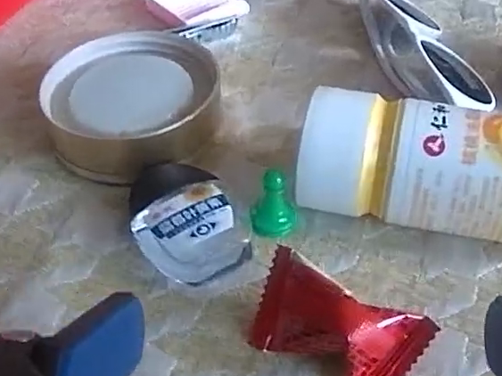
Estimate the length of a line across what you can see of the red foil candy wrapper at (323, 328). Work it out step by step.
True span: about 5.0 cm
Opposite edges: (261, 297), (409, 371)
Span in pixels = sqrt((409 - 261)^2 + (371 - 297)^2) = 165 px
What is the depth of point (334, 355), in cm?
19.8
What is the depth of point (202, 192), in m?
0.23
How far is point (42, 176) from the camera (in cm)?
25.1
